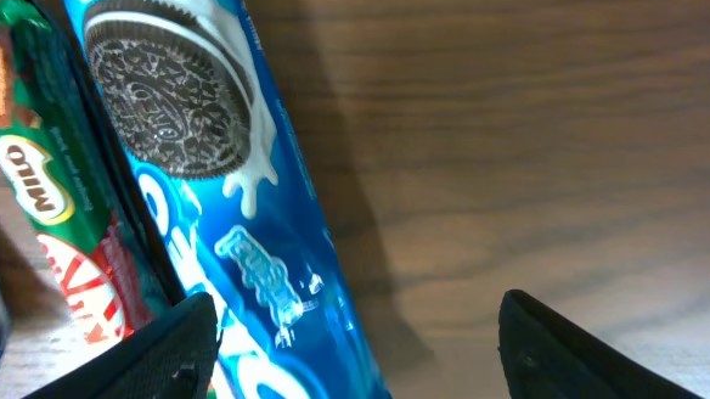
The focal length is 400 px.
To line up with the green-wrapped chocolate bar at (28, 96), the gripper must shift left.
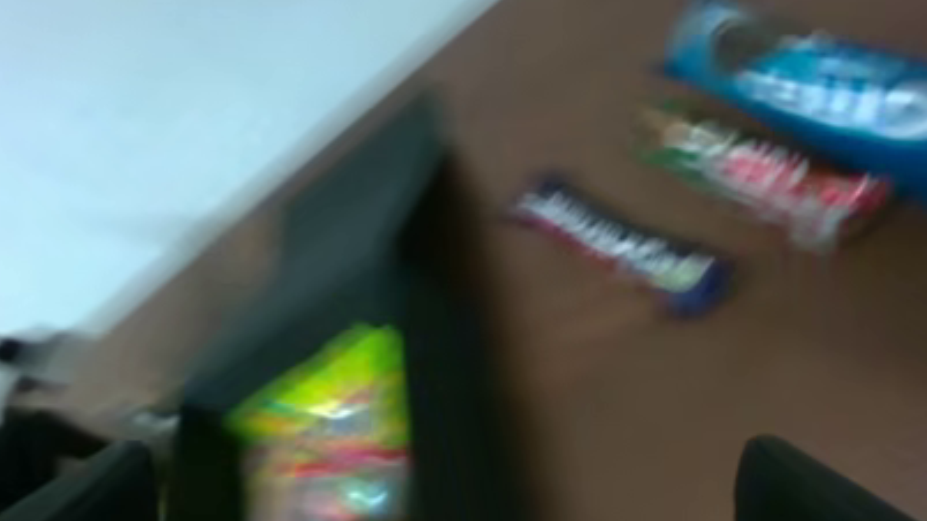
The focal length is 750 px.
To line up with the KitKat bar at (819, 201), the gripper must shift right.
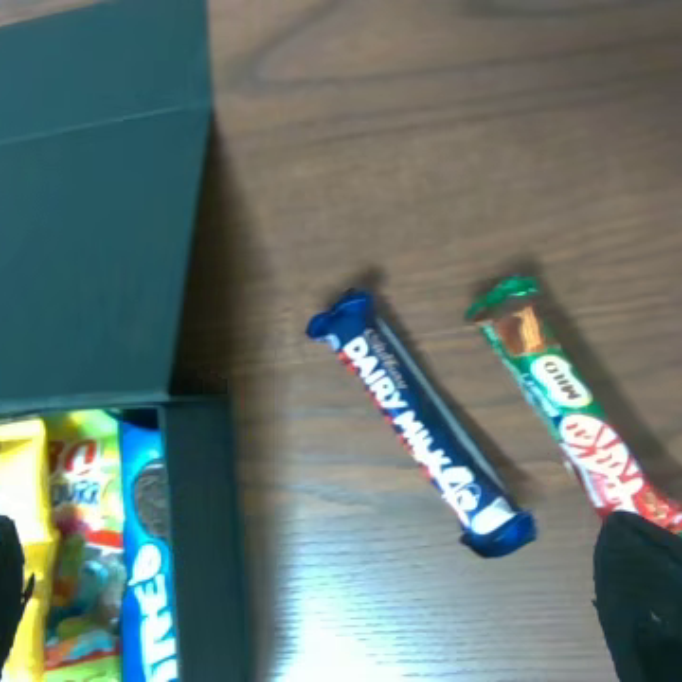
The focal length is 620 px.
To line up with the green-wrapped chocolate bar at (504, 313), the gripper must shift right.
